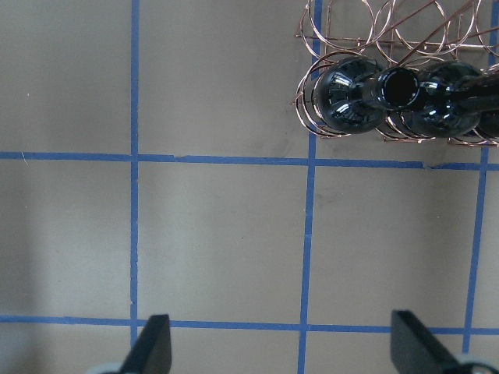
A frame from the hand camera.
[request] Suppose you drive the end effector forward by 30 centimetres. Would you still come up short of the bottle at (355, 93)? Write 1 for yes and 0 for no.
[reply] 0
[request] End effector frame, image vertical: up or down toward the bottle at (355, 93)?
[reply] In the picture, up.
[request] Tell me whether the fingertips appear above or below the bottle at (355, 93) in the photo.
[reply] In the photo, the fingertips are below the bottle at (355, 93).
